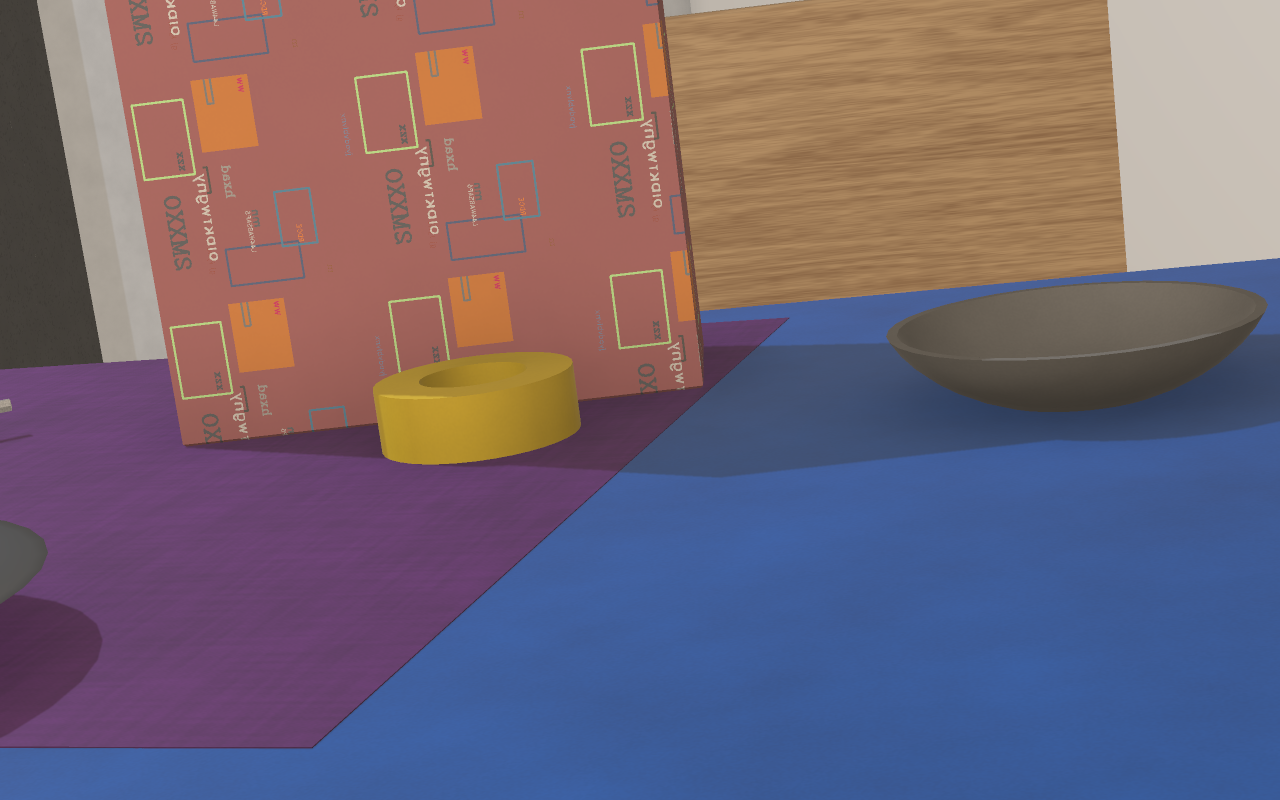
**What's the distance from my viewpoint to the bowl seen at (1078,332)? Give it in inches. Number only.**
23.7

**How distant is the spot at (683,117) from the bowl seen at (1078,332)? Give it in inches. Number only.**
63.7

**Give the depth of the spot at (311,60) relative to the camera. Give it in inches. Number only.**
24.2

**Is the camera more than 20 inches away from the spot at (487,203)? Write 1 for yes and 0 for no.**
1

